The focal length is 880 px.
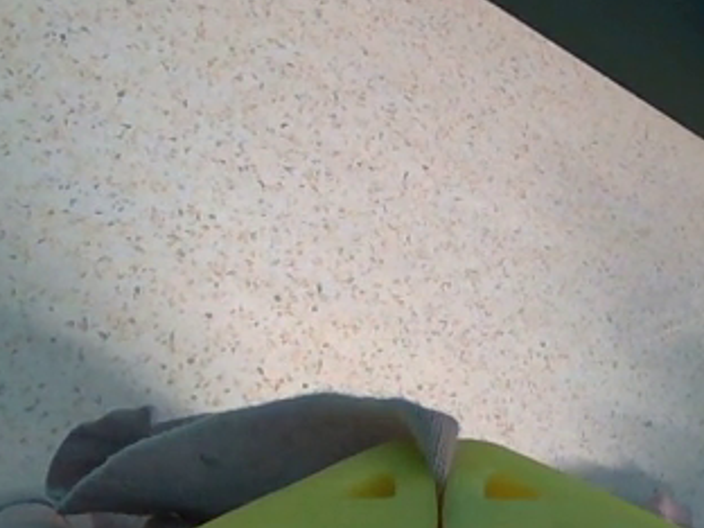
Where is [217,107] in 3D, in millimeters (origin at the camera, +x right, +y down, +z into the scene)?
(-69, -82, 458)

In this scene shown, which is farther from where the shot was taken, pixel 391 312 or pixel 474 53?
pixel 474 53

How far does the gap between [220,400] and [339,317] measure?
83 mm

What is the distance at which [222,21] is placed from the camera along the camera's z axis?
1.557 ft

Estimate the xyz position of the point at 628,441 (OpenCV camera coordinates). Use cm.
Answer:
(18.2, 11.6, 57.8)

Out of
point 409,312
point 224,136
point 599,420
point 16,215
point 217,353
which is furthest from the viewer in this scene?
point 599,420

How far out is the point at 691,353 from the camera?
0.656 meters

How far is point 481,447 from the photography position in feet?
0.291

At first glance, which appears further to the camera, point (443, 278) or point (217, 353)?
point (443, 278)

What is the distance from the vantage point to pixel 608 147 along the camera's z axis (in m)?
0.669

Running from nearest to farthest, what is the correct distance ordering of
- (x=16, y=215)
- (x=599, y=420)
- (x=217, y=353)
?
1. (x=16, y=215)
2. (x=217, y=353)
3. (x=599, y=420)

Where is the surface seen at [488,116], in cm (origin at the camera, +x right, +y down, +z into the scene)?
(9.3, -10.1, 59.0)

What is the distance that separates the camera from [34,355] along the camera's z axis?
36.9 centimetres

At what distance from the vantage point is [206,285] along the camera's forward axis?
42.4cm

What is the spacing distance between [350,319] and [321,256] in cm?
3.7

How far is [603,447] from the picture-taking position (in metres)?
0.562

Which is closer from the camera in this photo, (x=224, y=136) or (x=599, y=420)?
(x=224, y=136)

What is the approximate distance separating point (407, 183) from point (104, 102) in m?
0.185

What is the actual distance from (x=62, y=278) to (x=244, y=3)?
0.194 m

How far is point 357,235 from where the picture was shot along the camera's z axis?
48.9 cm

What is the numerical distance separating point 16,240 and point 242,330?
0.359ft

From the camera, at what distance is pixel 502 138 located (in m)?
0.594
